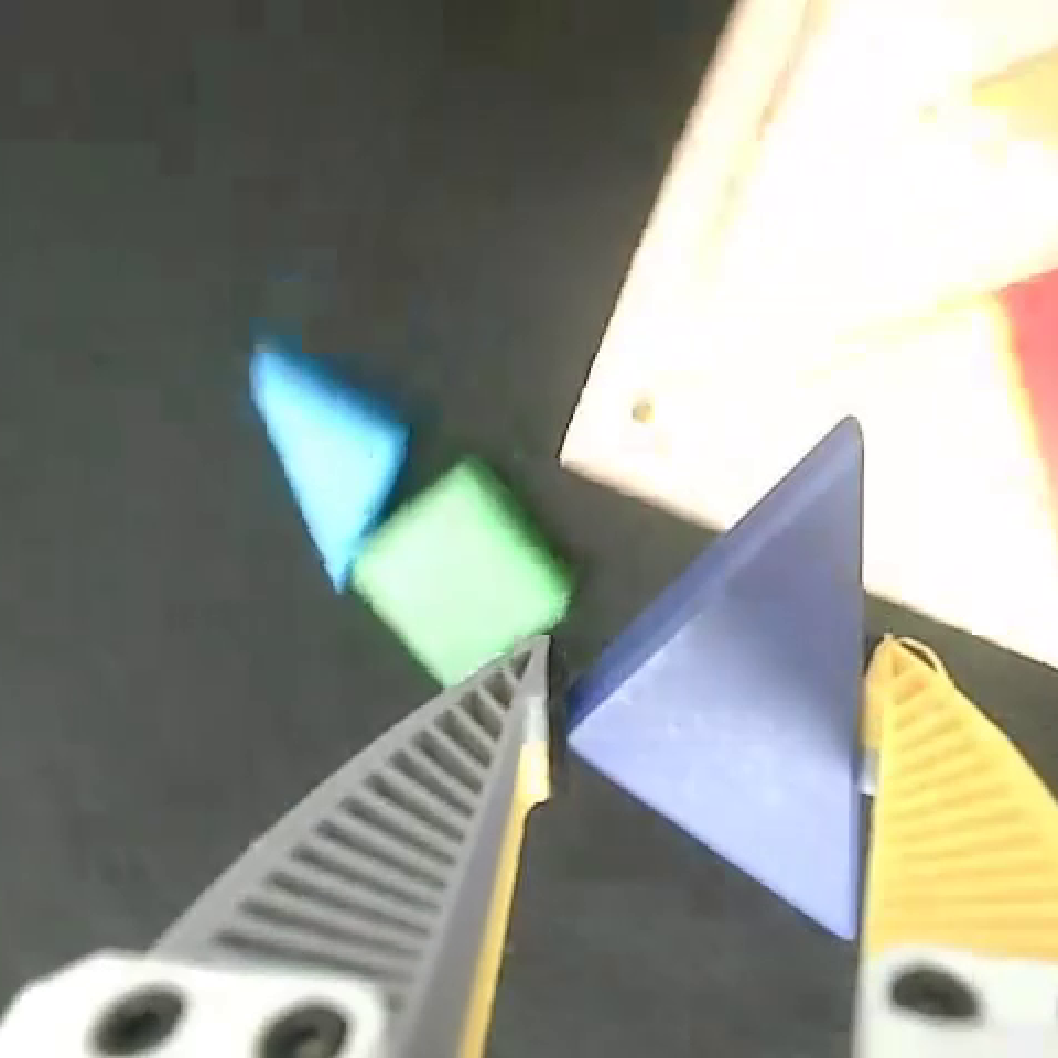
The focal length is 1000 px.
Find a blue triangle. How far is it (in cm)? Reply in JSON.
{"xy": [338, 441], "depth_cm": 20.3}
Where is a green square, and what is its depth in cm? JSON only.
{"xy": [457, 571], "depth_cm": 21.0}
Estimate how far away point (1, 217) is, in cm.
20.2
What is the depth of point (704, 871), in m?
0.24
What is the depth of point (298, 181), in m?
0.19
